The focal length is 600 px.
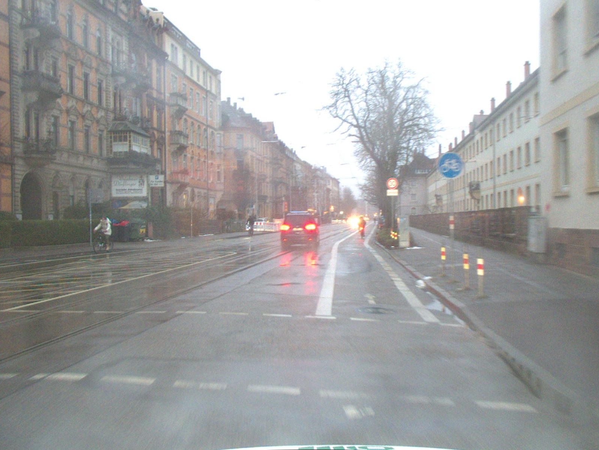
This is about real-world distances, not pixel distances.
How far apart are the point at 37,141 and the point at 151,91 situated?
65.3ft

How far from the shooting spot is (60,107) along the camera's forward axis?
4089cm

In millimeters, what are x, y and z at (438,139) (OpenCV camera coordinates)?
(3284, -1921, 14150)

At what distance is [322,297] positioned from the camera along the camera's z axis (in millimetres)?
11971

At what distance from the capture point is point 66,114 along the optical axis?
137 ft

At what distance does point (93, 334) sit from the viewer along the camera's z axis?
27.5 ft

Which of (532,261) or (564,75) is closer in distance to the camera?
(564,75)

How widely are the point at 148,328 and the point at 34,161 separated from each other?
105 ft

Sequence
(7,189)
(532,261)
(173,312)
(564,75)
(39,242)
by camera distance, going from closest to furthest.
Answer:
(173,312) < (564,75) < (532,261) < (39,242) < (7,189)

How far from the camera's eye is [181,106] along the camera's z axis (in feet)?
205

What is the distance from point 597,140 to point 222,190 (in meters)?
68.2

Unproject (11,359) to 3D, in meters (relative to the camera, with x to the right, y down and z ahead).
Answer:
(-3.20, 1.42, 6.83)

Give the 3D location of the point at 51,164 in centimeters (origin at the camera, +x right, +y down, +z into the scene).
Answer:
(-1610, -372, 3968)

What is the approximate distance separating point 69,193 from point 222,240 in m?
28.0

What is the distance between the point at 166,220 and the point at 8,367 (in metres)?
37.1

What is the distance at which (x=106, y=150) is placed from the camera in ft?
157

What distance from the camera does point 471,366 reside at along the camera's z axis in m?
11.3

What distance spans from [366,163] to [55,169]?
2099cm

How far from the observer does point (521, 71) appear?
13554mm

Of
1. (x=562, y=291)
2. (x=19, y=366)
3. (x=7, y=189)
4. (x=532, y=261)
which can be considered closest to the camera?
(x=19, y=366)

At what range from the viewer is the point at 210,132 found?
250 feet

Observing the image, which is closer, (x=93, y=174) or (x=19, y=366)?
(x=19, y=366)

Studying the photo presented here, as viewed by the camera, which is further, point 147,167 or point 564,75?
point 147,167
